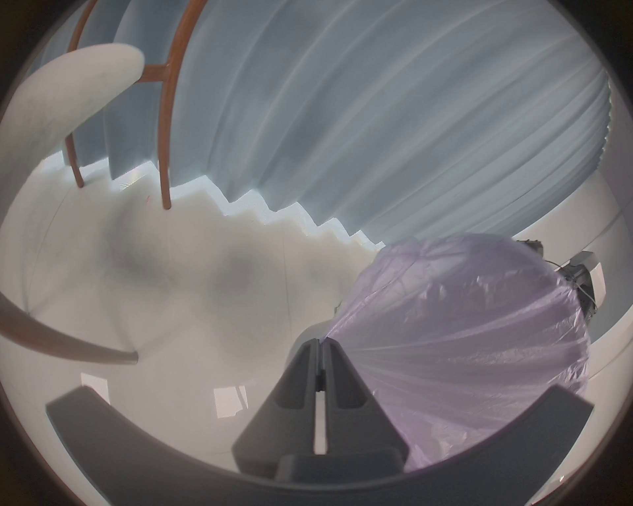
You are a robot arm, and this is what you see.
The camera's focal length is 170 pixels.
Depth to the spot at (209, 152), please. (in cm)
Approx. 42.0 cm
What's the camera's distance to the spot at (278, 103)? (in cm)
Approx. 29.1 cm
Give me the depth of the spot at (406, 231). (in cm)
Approx. 91.5 cm
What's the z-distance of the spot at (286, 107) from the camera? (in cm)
Approx. 32.3 cm
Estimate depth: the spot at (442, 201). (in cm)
Approx. 71.1 cm
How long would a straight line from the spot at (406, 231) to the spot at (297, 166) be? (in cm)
Approx. 74.4 cm
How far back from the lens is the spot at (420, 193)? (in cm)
Approx. 67.7 cm
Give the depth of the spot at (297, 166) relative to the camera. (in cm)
Approx. 46.2 cm
